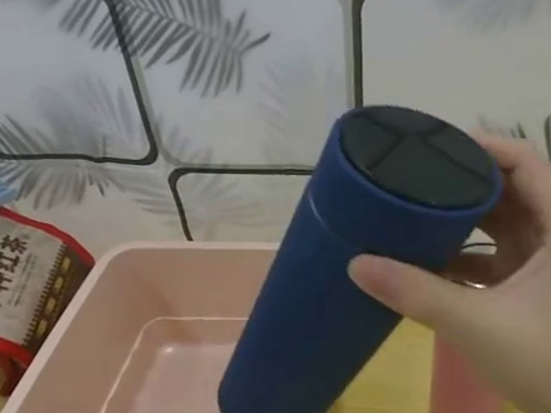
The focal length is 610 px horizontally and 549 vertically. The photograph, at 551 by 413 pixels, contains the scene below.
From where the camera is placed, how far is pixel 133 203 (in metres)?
0.66

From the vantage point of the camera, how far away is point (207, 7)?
49.1 cm

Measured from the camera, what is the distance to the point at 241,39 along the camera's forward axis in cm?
50.7

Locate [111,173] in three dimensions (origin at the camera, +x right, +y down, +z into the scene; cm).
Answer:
(-16.8, -3.7, 64.0)

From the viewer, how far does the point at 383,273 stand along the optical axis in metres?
0.20

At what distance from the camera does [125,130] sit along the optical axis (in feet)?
1.95

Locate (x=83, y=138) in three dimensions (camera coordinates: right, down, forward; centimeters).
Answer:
(-18.7, -7.4, 61.5)

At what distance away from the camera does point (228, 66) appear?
1.722 ft

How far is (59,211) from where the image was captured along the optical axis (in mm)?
695

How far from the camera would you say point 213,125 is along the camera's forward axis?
56.3 centimetres

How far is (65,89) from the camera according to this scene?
1.904 ft

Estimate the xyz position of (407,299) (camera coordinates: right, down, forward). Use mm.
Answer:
(45, 36, 203)
